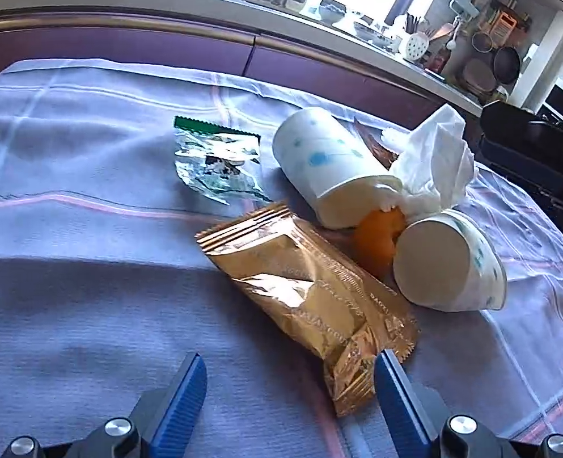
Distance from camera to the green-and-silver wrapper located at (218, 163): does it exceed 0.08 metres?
Yes
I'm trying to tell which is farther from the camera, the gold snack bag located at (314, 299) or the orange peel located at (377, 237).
orange peel
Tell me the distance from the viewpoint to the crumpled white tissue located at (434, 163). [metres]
0.218
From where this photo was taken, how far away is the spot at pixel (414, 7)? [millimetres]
1480
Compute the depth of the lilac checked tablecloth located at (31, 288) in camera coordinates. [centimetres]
11.2
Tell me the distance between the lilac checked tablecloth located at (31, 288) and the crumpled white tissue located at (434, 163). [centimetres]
23.8
